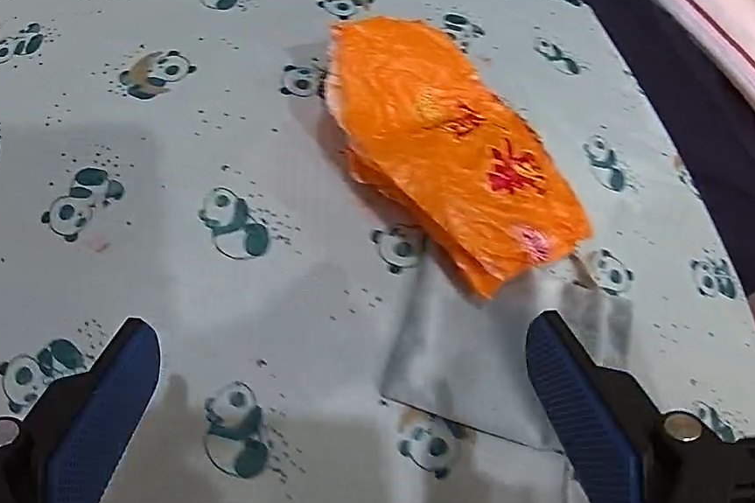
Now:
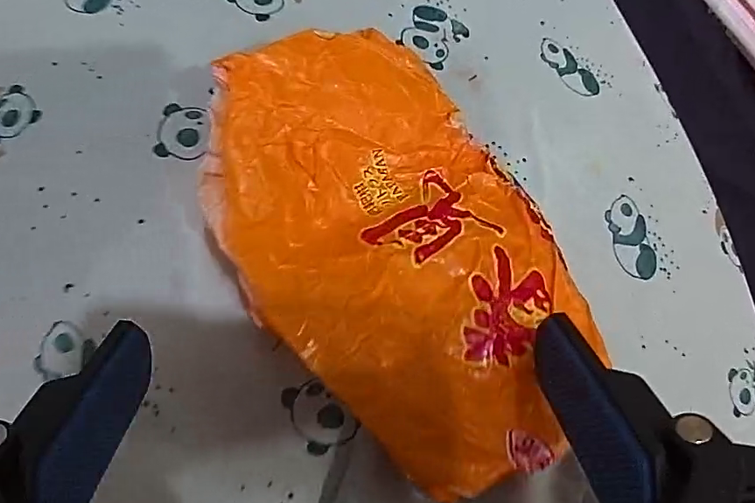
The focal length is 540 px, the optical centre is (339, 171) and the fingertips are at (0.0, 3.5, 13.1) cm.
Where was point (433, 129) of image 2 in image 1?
[461, 79]
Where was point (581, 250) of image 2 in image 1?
[566, 165]
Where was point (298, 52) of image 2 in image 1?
[377, 26]
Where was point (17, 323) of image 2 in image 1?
[185, 190]
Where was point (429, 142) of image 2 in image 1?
[459, 85]
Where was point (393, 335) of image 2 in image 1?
[447, 174]
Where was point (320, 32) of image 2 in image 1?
[389, 18]
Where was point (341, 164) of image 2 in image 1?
[407, 89]
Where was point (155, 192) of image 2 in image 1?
[283, 114]
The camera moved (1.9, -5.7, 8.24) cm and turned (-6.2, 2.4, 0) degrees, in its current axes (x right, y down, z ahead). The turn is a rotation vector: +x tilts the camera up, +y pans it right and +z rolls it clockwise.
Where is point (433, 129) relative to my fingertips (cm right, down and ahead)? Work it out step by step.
Match in image 1: (461, 79)
Lens distortion: small
Corrected for the turn = (461, 79) rotated by (6.2, -2.4, 0) degrees = (440, 19)
Shift in y = 19 − 129 = -110 px
Pixels from centre = 19 − 171 = -152 px
Depth = (focal length × move down − pixels from centre × move ahead) ÷ shift = (540 × (-5.7) − (-152) × 8.24) ÷ (-110) = (-3078 − (-1252.48)) ÷ (-110) = -1825.52 ÷ (-110) = 16.6 cm
Right of the camera = (x − centre x) × depth ÷ focal length = (433 − 339) × 16.6 ÷ 540 = 2.9 cm
Down from the camera = (y − centre y) × depth ÷ focal length = (129 − 171) × 16.6 ÷ 540 = -1.3 cm
Offset = (right, down, depth) − fingertips = (2.9, -1.3, 16.6) − (0.0, 3.5, 13.1) = (2.9, -4.8, 3.5) cm
Between the fingers? no
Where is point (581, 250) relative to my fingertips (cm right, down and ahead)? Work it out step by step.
Match in image 1: (566, 165)
Lens distortion: large, but it has little effect on this depth
Corrected for the turn = (566, 165) rotated by (6.2, -2.4, 0) degrees = (541, 107)
Shift in y = 107 − 250 = -143 px
Pixels from centre = 107 − 171 = -64 px
Depth = (focal length × move down − pixels from centre × move ahead) ÷ shift = (540 × (-5.7) − (-64) × 8.24) ÷ (-143) = (-3078 − (-527.36)) ÷ (-143) = -2550.64 ÷ (-143) = 17.8 cm
Right of the camera ≈ 8.7 cm
Down from the camera ≈ 2.8 cm
Offset = (right, down, depth) − fingertips = (8.7, 2.8, 17.8) − (0.0, 3.5, 13.1) = (8.7, -0.7, 4.7) cm
Between the fingers? no
